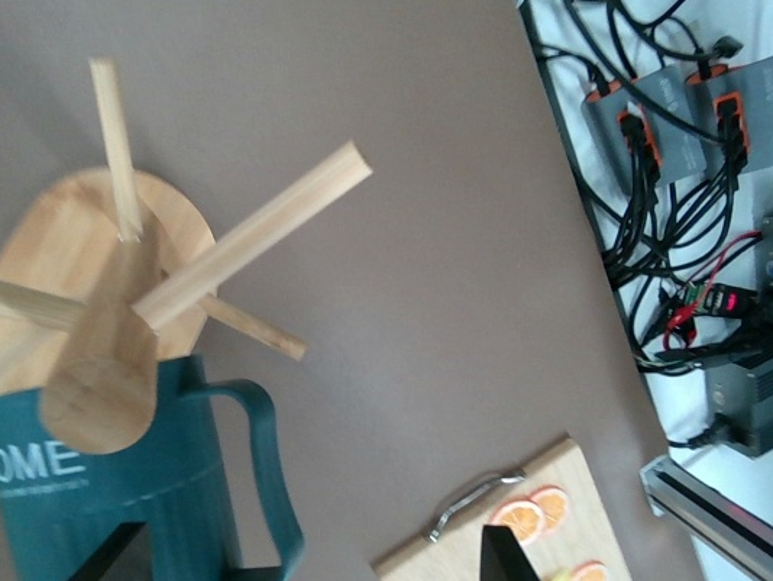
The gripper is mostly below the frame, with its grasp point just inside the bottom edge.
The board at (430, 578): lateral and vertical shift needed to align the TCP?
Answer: 9.0 cm to the right; 20.4 cm down
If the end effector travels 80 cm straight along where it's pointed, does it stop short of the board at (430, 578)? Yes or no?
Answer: no
